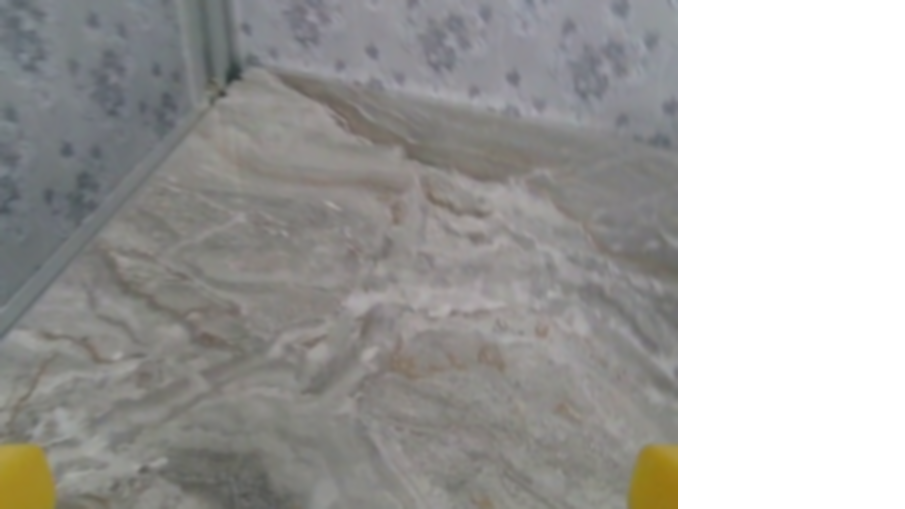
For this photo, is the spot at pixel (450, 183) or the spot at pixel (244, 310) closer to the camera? The spot at pixel (244, 310).
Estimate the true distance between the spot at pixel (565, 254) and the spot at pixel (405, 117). 0.164 m.
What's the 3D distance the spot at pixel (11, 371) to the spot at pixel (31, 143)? 0.151 m.
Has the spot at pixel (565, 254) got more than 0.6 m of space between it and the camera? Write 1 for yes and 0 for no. 0
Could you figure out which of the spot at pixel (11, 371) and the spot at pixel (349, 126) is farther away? The spot at pixel (349, 126).
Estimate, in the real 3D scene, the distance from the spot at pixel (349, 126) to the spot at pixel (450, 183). 0.092 m.
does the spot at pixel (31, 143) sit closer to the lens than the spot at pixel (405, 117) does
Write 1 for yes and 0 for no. 1
